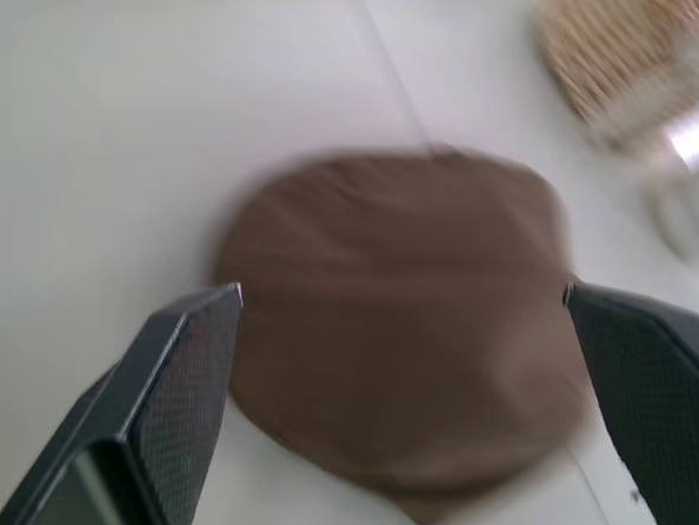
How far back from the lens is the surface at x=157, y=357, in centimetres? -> approx. 6.4 cm
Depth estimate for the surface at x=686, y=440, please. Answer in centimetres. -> approx. 6.5 cm
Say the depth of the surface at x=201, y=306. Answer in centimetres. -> approx. 7.8 cm
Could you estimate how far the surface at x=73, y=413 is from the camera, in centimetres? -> approx. 5.7 cm
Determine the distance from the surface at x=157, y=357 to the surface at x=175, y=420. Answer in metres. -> approx. 0.010 m
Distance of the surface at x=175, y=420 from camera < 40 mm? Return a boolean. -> false
